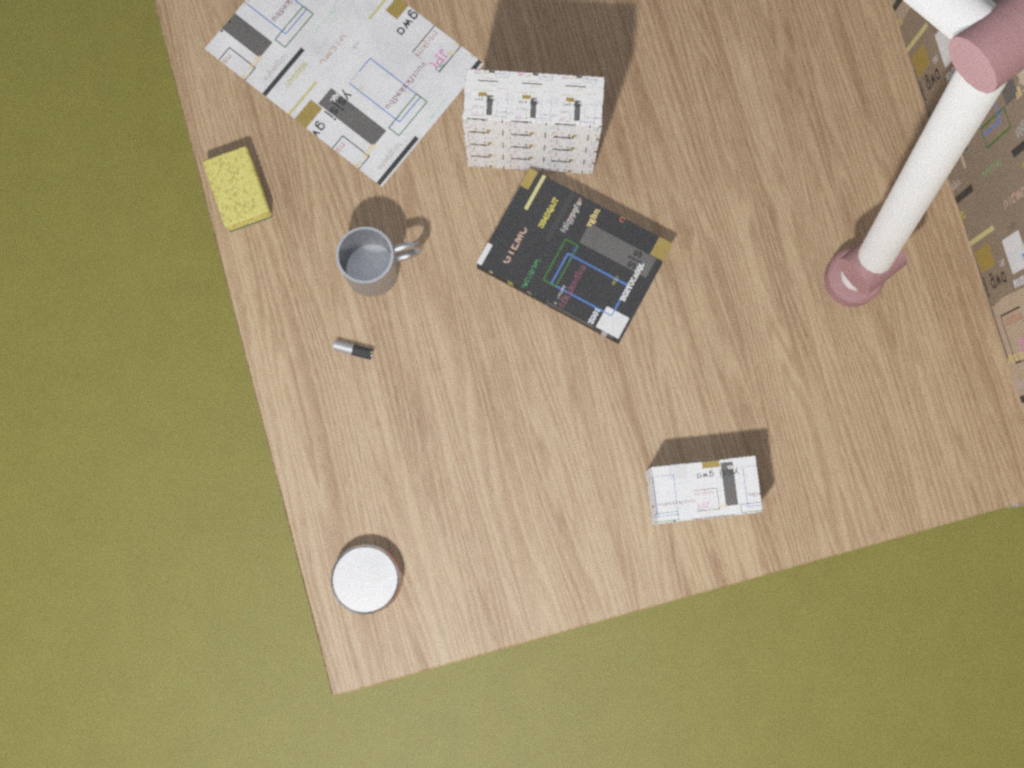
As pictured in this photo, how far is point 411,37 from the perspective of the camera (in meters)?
1.844

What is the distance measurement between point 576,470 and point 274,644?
91.4 cm

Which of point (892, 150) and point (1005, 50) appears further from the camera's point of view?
point (892, 150)

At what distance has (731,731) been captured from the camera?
2.440 metres

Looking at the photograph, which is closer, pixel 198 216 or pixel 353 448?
pixel 353 448

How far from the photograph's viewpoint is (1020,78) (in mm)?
1543

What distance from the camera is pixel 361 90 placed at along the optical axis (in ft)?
6.022

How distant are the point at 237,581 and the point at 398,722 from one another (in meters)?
0.373

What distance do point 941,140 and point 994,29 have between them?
0.609 ft

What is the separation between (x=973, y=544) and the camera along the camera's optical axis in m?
2.479

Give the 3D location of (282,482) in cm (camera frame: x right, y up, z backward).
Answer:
(-28.7, -12.3, -177.3)

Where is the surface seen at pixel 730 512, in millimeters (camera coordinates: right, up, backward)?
(260, -153, -1687)

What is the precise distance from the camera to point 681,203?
5.957 ft

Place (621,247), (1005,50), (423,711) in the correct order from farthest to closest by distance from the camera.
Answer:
(423,711), (621,247), (1005,50)

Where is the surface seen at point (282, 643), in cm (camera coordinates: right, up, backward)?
(-39.9, -45.1, -246.1)

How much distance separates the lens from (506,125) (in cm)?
164.0

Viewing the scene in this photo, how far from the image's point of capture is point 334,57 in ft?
6.040

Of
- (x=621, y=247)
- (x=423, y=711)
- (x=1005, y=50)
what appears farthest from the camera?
(x=423, y=711)

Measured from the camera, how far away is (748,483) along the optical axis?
1691 mm

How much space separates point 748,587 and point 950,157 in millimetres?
1291

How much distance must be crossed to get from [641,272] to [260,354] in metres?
0.492

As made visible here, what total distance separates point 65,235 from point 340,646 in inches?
45.77
